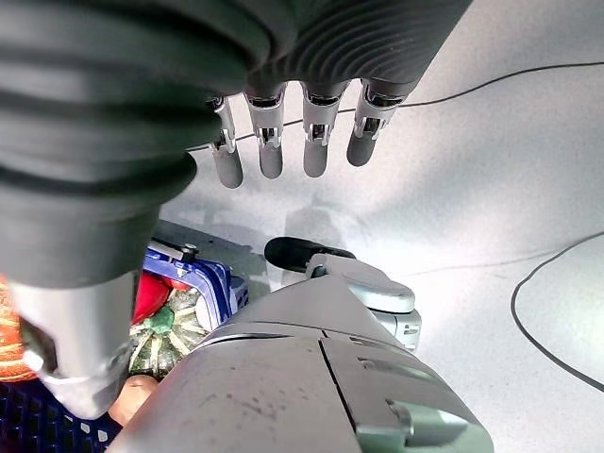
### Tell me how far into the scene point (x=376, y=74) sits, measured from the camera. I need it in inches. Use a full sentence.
Point (x=376, y=74) sits 3.6 inches from the camera.

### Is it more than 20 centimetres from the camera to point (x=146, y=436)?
No

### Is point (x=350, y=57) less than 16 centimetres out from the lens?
Yes

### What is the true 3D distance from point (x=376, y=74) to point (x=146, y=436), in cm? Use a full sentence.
The segment joining point (x=376, y=74) and point (x=146, y=436) has a length of 11.8 centimetres.

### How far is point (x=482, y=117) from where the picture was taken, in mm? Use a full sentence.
The camera sees point (x=482, y=117) at a depth of 578 millimetres.

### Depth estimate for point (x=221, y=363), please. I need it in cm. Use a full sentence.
Point (x=221, y=363) sits 10.3 centimetres from the camera.

